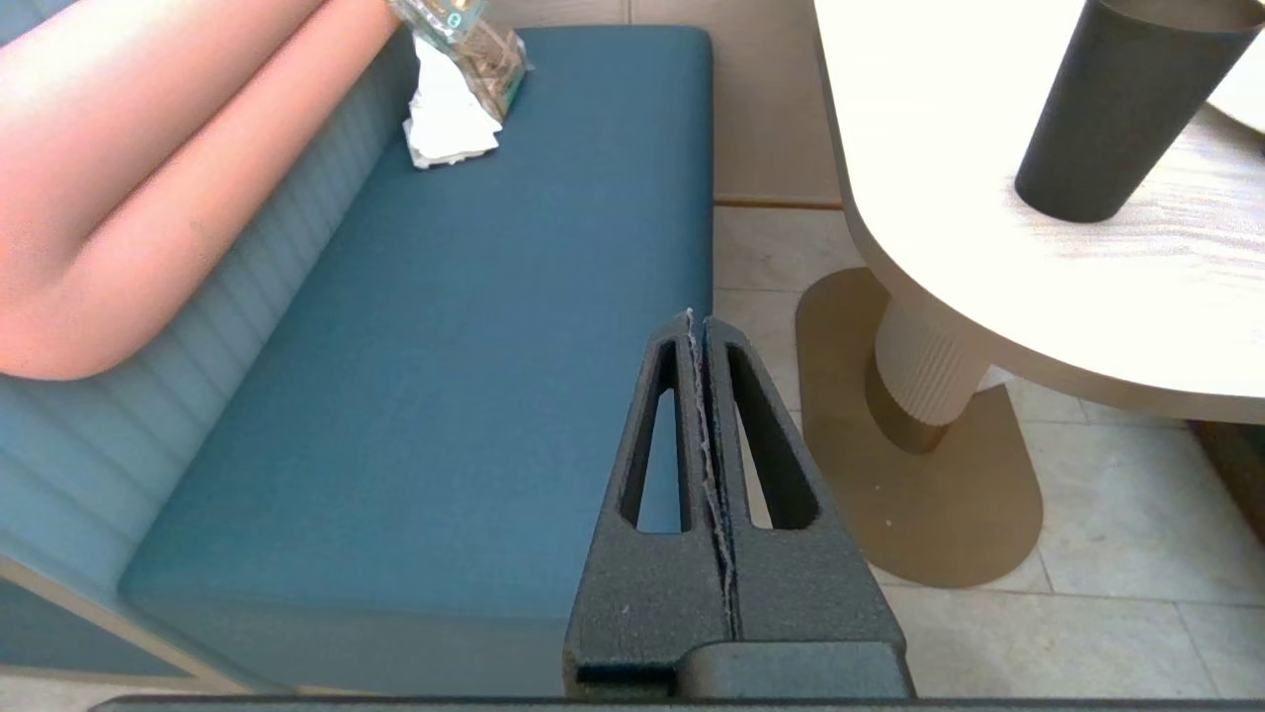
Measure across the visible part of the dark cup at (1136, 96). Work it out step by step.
Physical span ≈ 7.5 cm
Edge pixels: (1069, 43), (1180, 131)
Span in the image = √((1180 - 1069)² + (131 - 43)²) = 142 px
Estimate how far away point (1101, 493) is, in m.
1.116
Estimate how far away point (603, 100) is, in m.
1.116
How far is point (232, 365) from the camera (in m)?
0.719
